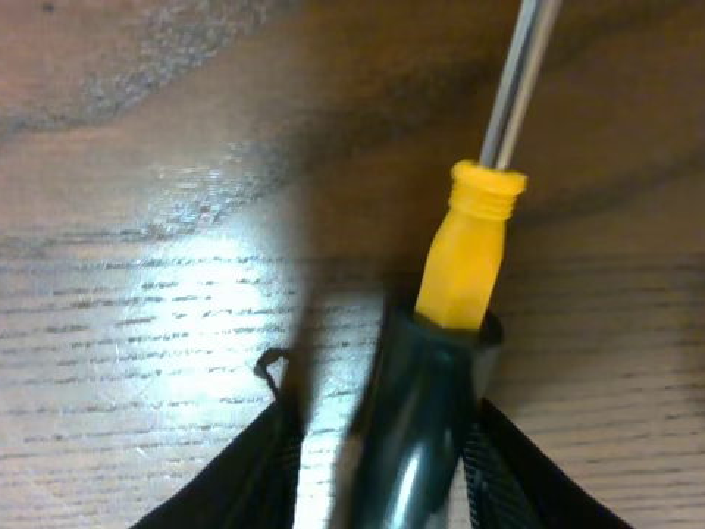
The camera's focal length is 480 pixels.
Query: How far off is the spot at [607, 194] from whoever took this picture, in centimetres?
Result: 7.5 centimetres
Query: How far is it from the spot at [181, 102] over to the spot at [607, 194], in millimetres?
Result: 69 millimetres
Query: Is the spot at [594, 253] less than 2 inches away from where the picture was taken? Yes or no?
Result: no
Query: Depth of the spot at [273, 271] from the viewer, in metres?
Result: 0.085 metres
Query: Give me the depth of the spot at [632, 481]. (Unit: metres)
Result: 0.099 metres
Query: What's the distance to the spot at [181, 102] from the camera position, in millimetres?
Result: 74 millimetres
